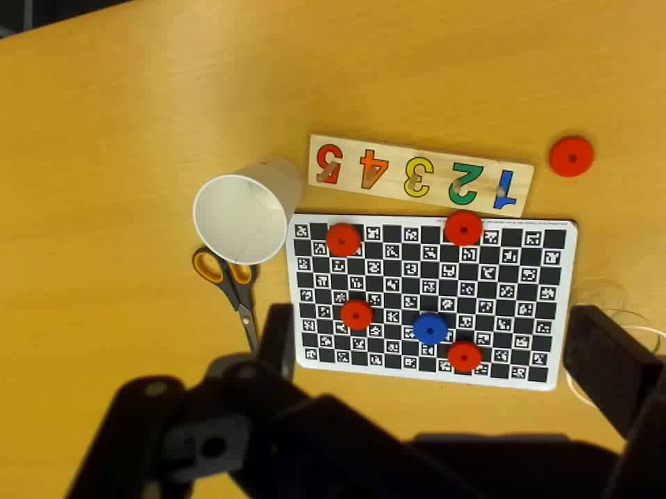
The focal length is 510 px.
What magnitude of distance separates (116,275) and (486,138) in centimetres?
48.2

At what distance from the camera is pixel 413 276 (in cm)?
55.0

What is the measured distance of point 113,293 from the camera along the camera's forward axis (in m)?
0.68

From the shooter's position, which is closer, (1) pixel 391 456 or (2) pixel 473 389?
(1) pixel 391 456

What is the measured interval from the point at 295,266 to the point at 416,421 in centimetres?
26.5

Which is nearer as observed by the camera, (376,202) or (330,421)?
(330,421)

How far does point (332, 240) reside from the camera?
0.55 meters

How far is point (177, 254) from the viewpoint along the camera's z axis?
2.047 ft

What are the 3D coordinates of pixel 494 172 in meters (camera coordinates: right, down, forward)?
(0.152, -0.072, 0.481)

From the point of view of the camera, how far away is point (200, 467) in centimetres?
11.3

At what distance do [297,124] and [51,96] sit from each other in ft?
0.92

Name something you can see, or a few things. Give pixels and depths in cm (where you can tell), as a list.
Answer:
- blue ring (429,328)
- checkered board (427,288): 55.2 cm
- wooden number block (438,177): 49.5 cm
- white cup (248,212): 52.6 cm

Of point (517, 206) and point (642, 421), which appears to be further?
point (517, 206)

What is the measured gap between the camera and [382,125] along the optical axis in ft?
1.62

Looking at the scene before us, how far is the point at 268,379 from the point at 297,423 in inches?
0.93

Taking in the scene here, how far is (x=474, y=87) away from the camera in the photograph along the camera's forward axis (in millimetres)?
461

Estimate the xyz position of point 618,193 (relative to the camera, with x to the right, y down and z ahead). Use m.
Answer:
(0.266, -0.052, 0.474)

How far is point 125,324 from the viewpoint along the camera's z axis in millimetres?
698
